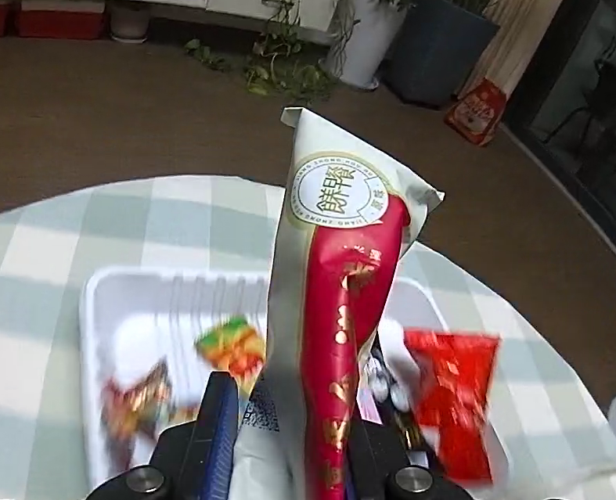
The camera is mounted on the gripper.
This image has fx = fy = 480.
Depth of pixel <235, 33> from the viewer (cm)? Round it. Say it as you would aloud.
One hundred ninety-two centimetres
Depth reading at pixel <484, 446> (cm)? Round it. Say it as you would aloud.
Thirty-two centimetres
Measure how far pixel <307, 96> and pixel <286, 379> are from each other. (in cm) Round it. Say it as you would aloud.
One hundred eighty-six centimetres
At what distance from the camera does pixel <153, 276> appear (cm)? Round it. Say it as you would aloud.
Thirty-three centimetres
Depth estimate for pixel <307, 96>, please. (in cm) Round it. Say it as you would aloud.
One hundred eighty-five centimetres
